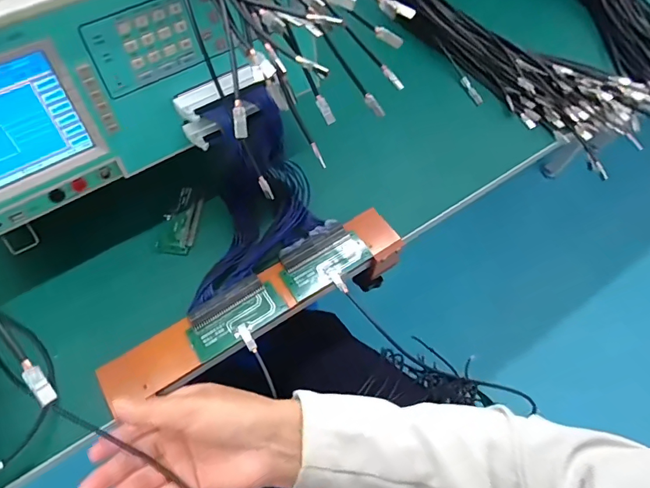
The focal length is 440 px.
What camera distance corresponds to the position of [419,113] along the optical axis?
687 mm

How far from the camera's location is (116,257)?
0.473m

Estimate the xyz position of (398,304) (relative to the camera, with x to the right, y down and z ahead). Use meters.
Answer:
(0.237, 0.198, 1.487)

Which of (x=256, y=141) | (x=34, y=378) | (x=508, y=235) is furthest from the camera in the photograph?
(x=508, y=235)

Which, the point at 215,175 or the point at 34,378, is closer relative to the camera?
the point at 34,378

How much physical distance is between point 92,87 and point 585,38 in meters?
0.743

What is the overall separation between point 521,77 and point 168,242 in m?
0.509

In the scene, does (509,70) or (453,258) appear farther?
(453,258)

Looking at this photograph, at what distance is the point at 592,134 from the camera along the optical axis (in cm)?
58.3

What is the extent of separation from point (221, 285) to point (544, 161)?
3.379 ft

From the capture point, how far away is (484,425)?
0.360 m

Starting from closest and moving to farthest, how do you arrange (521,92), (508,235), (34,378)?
1. (34,378)
2. (521,92)
3. (508,235)

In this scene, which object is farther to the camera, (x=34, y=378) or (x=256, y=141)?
(x=256, y=141)

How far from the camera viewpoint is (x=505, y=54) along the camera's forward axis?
0.621m

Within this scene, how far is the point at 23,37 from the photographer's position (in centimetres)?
29.8

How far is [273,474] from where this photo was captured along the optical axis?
30.2 centimetres

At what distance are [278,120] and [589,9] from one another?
1.985 ft

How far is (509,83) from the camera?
0.613 metres

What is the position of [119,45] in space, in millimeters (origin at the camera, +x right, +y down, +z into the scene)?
(-170, -164, 341)

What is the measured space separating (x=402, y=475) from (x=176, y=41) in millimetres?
389

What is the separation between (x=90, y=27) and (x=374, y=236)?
0.352 m

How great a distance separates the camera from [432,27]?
64.4 centimetres

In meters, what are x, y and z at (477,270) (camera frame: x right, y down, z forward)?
(0.460, 0.079, 1.394)
